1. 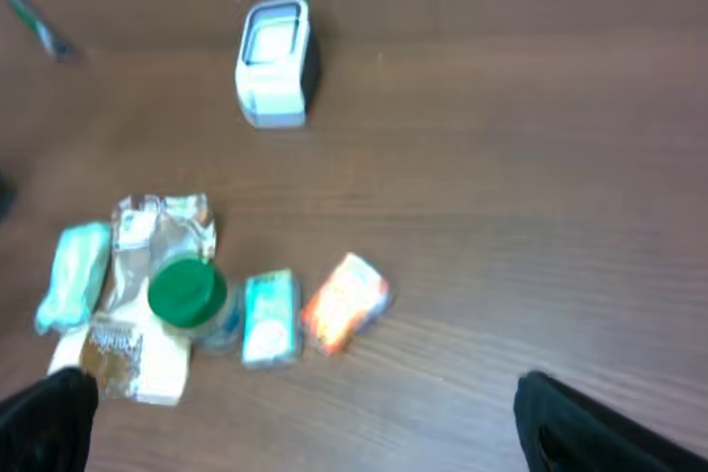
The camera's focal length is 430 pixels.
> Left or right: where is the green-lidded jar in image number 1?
left
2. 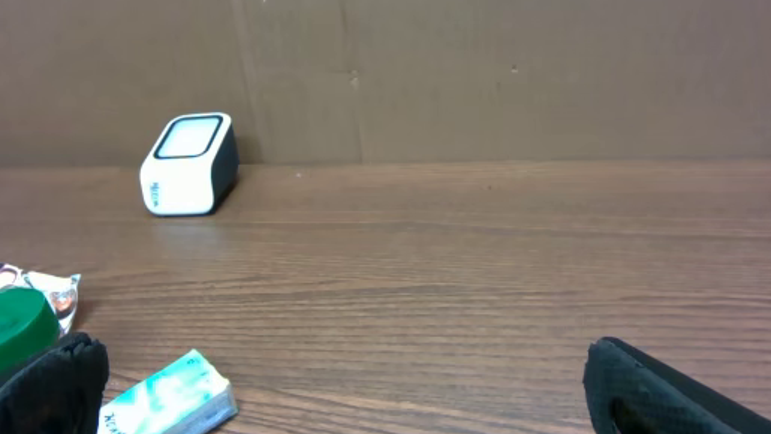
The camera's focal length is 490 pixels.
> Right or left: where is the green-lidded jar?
left
